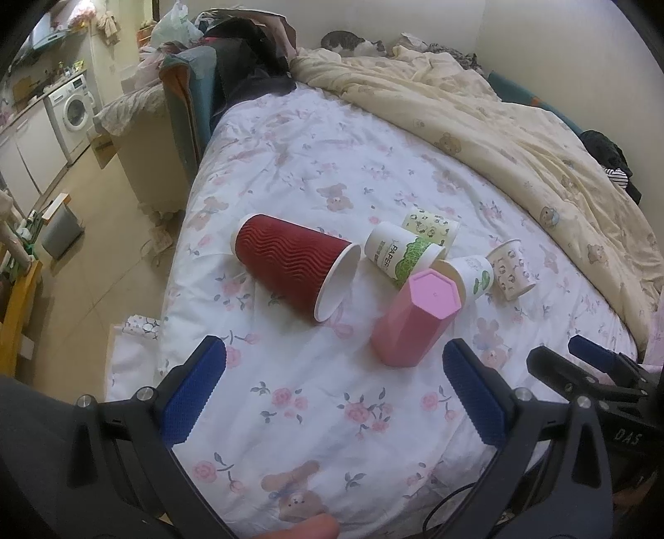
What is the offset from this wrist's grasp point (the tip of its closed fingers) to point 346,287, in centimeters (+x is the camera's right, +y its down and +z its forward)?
(1.5, -1.1, 16.3)

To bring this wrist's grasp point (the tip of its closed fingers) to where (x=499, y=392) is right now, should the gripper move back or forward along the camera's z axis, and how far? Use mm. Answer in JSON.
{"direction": "back", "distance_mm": 66}

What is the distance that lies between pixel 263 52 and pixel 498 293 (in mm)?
1172

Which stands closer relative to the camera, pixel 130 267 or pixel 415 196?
pixel 415 196

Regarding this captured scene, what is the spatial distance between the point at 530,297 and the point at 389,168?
1.157ft

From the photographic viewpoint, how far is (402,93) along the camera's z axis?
57.0cm

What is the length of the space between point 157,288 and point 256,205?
686 millimetres

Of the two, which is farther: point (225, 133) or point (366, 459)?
point (225, 133)

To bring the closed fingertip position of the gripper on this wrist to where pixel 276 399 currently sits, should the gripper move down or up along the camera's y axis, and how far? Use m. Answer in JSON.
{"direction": "down", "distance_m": 0.086}

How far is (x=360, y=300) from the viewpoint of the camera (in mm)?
293

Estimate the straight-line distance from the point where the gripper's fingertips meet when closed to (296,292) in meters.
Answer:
0.109

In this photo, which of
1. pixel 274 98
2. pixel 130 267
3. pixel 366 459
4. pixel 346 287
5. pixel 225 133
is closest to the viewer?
pixel 366 459

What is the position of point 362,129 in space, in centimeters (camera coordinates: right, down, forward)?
(6.8, -32.6, 54.6)

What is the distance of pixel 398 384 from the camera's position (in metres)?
0.236

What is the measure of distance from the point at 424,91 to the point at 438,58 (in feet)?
2.088

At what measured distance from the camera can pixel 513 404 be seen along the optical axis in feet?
0.186

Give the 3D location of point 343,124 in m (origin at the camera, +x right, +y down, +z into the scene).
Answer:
(0.025, -0.344, 0.551)

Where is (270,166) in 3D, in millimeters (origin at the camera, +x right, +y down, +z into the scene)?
(-108, -170, 406)

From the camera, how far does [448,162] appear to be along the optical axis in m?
0.503

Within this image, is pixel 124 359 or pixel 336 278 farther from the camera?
pixel 124 359

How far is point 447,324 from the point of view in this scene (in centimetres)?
20.5

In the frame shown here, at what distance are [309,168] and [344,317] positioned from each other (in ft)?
0.912

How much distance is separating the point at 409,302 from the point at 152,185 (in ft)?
3.086

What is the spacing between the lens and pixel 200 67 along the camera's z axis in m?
0.338

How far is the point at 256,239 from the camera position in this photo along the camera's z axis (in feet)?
0.826

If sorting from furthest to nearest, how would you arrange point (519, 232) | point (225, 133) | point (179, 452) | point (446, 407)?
point (225, 133) → point (519, 232) → point (446, 407) → point (179, 452)

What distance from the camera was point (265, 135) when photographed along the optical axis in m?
0.474
